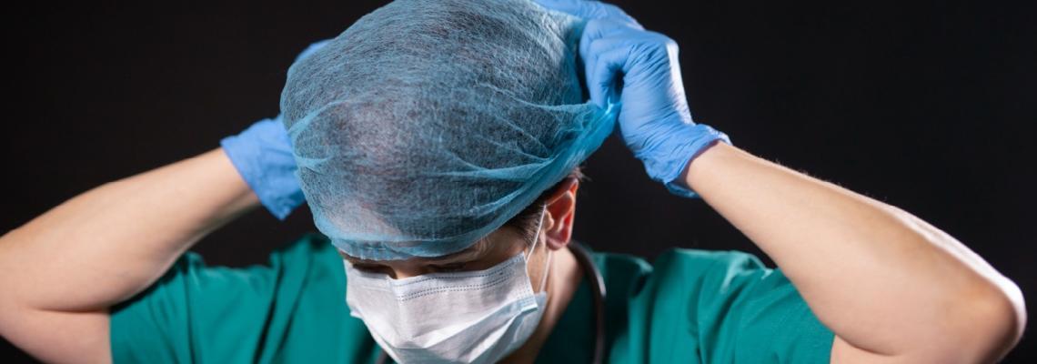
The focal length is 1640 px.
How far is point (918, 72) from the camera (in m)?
1.513
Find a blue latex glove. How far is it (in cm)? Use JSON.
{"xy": [267, 161], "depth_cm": 130.2}
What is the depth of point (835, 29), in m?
1.527
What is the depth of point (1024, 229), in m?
1.560
